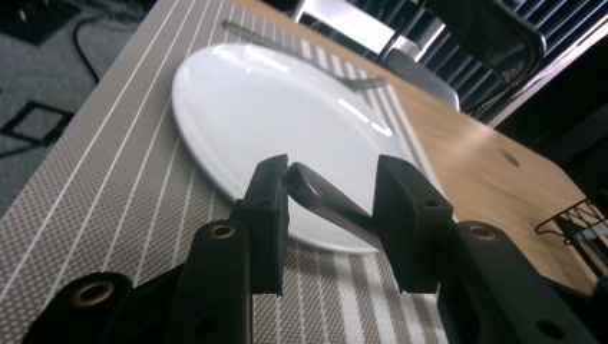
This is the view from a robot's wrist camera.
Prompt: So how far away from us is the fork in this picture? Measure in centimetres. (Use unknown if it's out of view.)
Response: 32.3 centimetres.

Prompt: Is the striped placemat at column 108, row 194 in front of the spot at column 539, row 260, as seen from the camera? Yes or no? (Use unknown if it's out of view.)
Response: Yes.

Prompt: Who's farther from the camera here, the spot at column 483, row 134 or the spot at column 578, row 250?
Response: The spot at column 483, row 134.

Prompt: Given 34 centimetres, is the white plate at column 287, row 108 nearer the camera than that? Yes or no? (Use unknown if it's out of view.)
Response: Yes.

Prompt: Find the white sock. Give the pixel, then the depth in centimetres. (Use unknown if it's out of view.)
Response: unknown

